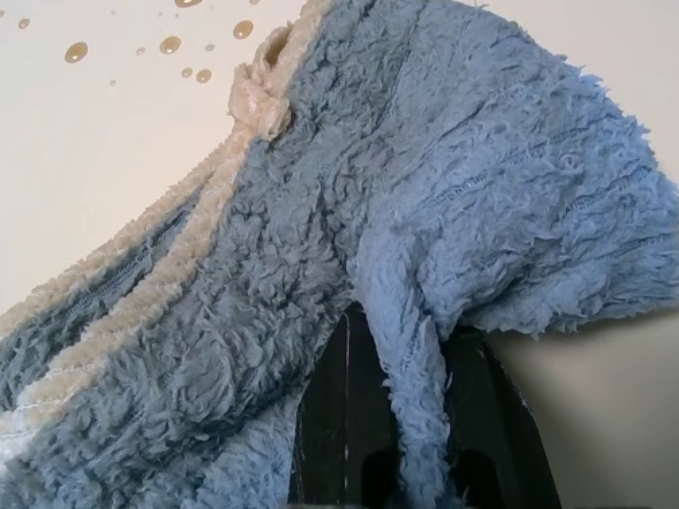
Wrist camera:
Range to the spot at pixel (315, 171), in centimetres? I'd say 11.1 centimetres.
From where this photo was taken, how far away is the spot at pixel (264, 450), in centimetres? I'd estimate 10.0 centimetres.
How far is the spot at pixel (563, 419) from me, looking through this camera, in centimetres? Somewhere near 11.5 centimetres.
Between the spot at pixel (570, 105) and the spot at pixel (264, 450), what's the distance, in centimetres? About 8.7 centimetres apart.
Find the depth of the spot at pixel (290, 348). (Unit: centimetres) 10.5 centimetres, roughly.
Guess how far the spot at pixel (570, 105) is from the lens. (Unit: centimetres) The camera is 9.9 centimetres from the spot at pixel (570, 105).
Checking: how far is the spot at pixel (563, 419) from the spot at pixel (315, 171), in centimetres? Roughly 7.7 centimetres in a straight line.
